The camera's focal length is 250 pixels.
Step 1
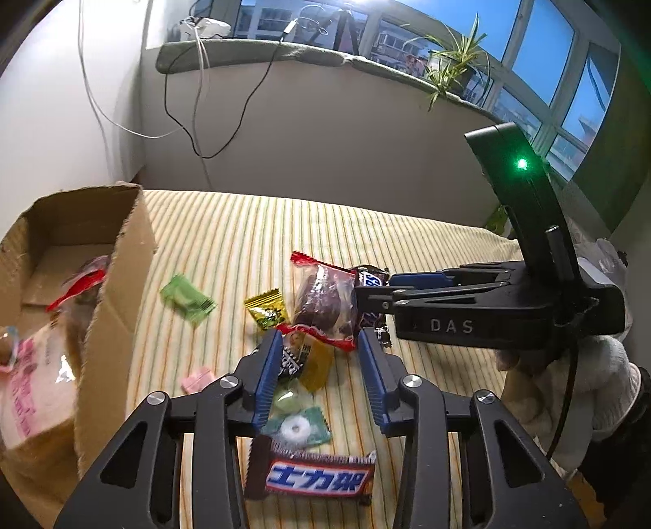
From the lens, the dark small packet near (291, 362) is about 5.7 inches away.
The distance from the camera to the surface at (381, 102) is 18.9 inches.
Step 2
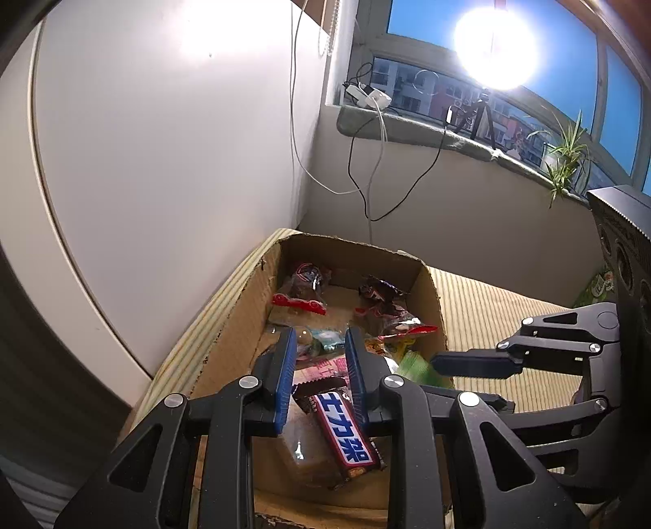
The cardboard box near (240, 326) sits 7.7 inches from the camera.
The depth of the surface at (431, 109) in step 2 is 42.5 inches.
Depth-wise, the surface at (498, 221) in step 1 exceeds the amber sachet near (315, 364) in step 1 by 24.5 inches.
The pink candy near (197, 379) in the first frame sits 5.5 inches from the camera.
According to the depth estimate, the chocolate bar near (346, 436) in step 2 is 4.8 inches from the camera.
